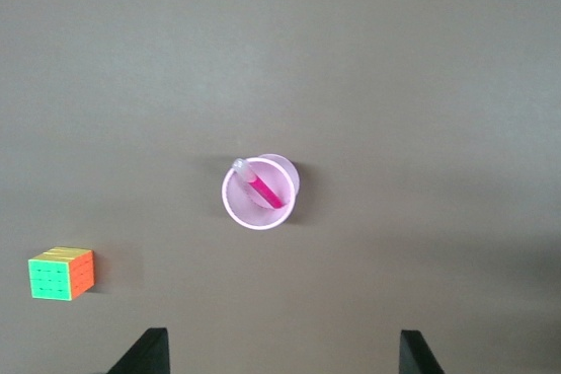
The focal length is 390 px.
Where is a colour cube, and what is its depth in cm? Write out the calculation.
Pixel: (61, 275)
Edges: (61, 247), (61, 300)
Size in pixels = 300 − 247 = 53 px
True size ≈ 8.2 cm
Depth = focal length × true size ÷ size in pixels = 390 × 8.2 ÷ 53 = 60.3 cm
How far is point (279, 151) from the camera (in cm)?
56.9
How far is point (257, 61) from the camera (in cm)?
54.4
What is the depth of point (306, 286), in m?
0.61
